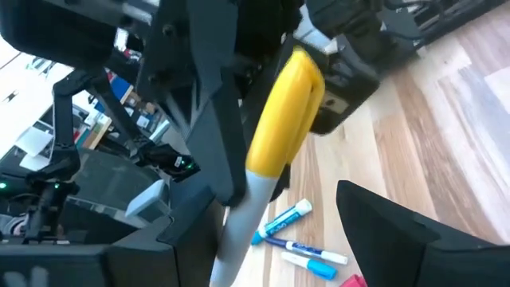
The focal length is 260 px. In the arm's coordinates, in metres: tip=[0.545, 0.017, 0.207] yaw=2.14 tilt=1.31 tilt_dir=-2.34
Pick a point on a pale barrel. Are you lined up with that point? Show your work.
Pale barrel: at (245, 209)
Going straight down, the gripper lands at: (281, 188)
Offset right in the picture: about -0.002 m
Offset up in the picture: about -0.020 m
Picture right, in the arm's axes = (cos(yaw), sin(yaw)) = (cos(2.14), sin(2.14)) = (-0.539, 0.842)
Picture up, in the arm's axes = (-sin(yaw), cos(yaw)) = (-0.842, -0.539)
Move = offset right * picture right + offset up * picture up = -0.002 * (-0.539, 0.842) + (-0.020) * (-0.842, -0.539) = (0.018, 0.009) m
New position = tip + move = (0.545, 0.017) + (0.018, 0.009) = (0.563, 0.026) m
Length of the move = sqrt(0.018^2 + 0.009^2) = 0.02012 m
Lined up (within 0.02 m)? 0.02012 >= 0.02, so no
